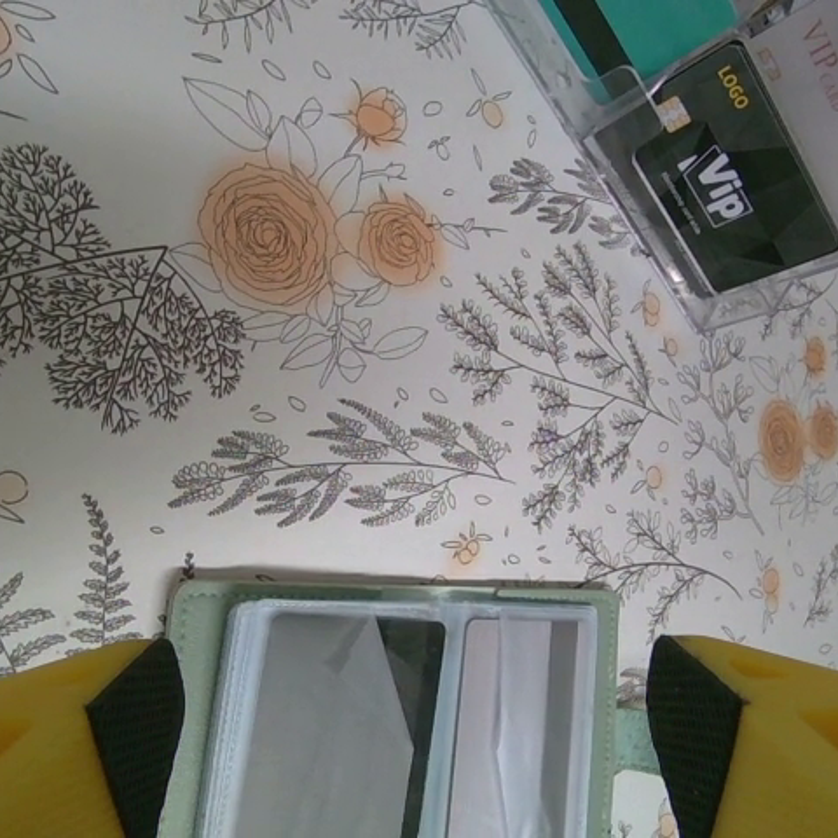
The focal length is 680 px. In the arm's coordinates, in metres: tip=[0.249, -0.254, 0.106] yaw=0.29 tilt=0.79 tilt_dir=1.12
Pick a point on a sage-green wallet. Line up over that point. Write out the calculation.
Sage-green wallet: pixel (362, 707)
Going straight down, the gripper lands at: (208, 593)
Error right in the picture: about 0.044 m
Error up in the picture: about -0.035 m
Picture right, in the arm's axes = (cos(yaw), sin(yaw)) = (cos(0.29), sin(0.29)) = (0.958, 0.286)
Picture up, in the arm's axes = (-sin(yaw), cos(yaw)) = (-0.286, 0.958)
Move = error right * picture right + error up * picture up = 0.044 * (0.958, 0.286) + (-0.035) * (-0.286, 0.958) = (0.052, -0.021) m
Target = tip + move = (0.249, -0.254) + (0.052, -0.021) = (0.301, -0.275) m
Length of the move = sqrt(0.052^2 + (-0.021)^2) = 0.056 m
Lined up before moving (within 0.02 m)? 0.056 >= 0.02, so no
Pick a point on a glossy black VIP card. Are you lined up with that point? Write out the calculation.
Glossy black VIP card: pixel (727, 175)
Going straight down, the gripper lands at: (208, 593)
Error right in the picture: about 0.178 m
Error up in the picture: about 0.137 m
Picture right, in the arm's axes = (cos(yaw), sin(yaw)) = (cos(0.29), sin(0.29)) = (0.958, 0.286)
Picture up, in the arm's axes = (-sin(yaw), cos(yaw)) = (-0.286, 0.958)
Move = error right * picture right + error up * picture up = 0.178 * (0.958, 0.286) + 0.137 * (-0.286, 0.958) = (0.131, 0.182) m
Target = tip + move = (0.249, -0.254) + (0.131, 0.182) = (0.380, -0.072) m
Length of the move = sqrt(0.131^2 + 0.182^2) = 0.224 m
Lined up (within 0.02 m)? 0.224 >= 0.02, so no
